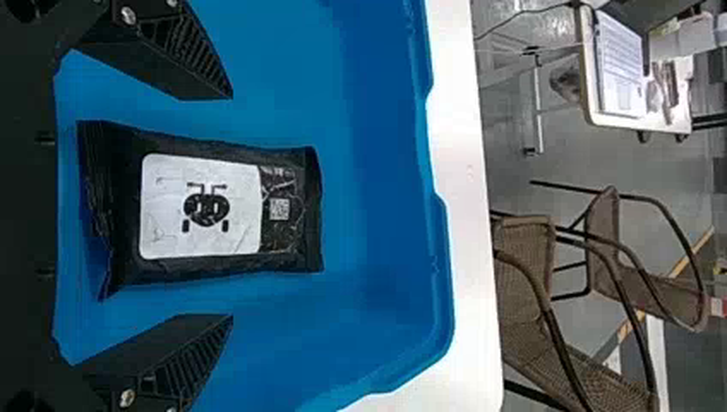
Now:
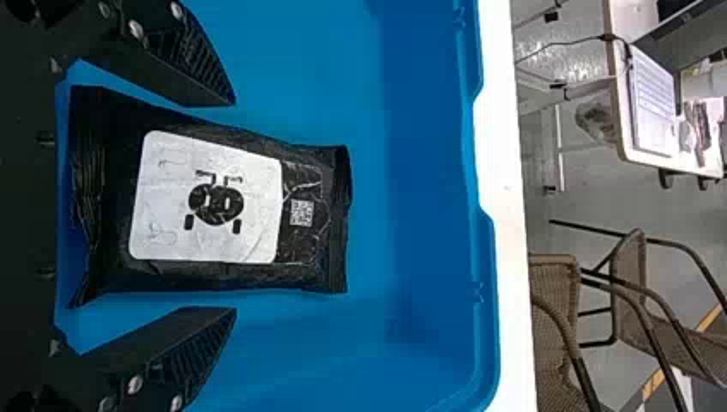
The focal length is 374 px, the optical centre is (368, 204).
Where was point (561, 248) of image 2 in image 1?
[540, 207]
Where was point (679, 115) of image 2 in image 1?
[647, 76]
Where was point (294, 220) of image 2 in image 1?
[273, 216]
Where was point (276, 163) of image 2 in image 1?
[255, 169]
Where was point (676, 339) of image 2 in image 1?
[643, 286]
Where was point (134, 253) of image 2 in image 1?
[144, 254]
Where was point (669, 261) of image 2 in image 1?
[642, 215]
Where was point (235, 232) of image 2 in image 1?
[224, 230]
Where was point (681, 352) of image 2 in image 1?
[648, 298]
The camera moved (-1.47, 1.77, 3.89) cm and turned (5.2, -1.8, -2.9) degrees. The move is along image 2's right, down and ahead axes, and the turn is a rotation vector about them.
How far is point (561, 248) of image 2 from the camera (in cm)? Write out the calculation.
In image 1: (540, 207)
Lens distortion: small
Corrected for the turn = (540, 207) rotated by (-5.2, 1.8, 2.9) degrees = (554, 251)
Parallax in x = 554 - 561 = -7 px, too small to triangulate
Depth by eye ≈ 209.3 cm
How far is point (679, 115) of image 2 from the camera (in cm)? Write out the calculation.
In image 1: (647, 76)
Lens distortion: small
Corrected for the turn = (647, 76) rotated by (-5.2, 1.8, 2.9) degrees = (664, 125)
Parallax in x = 664 - 679 = -15 px
Pixels from centre = 664 - 368 = 296 px
Depth = (focal length * move right - pixels from centre * move ahead) / parallax = (374 * (-1.47) - 296 * 3.89) / (-15) = (-549.78 - 1151.44) / (-15) = -1701.22 / (-15) = 113.4 cm
